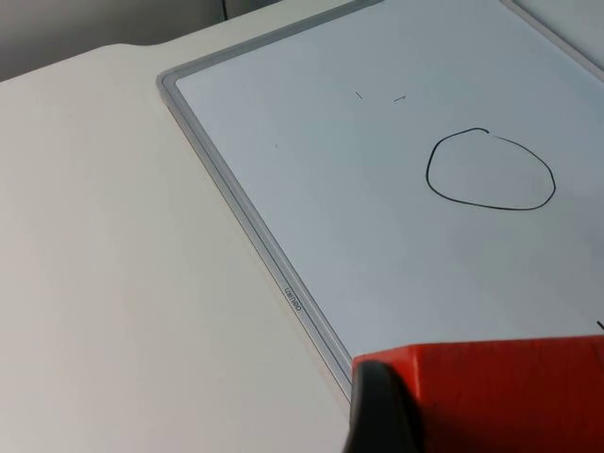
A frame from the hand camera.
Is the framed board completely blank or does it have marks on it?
It has marks on it

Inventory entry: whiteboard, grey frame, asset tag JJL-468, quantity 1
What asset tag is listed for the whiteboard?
JJL-468

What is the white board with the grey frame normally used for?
It is used for writing or drawing with markers that can be wiped off.

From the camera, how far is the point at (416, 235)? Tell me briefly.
Roughly 47.3 centimetres from the viewpoint.

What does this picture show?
A grey-framed whiteboard with a rough dark loop and a few small marks on it sits against a pale surface, with a red and black object in the bottom right corner.

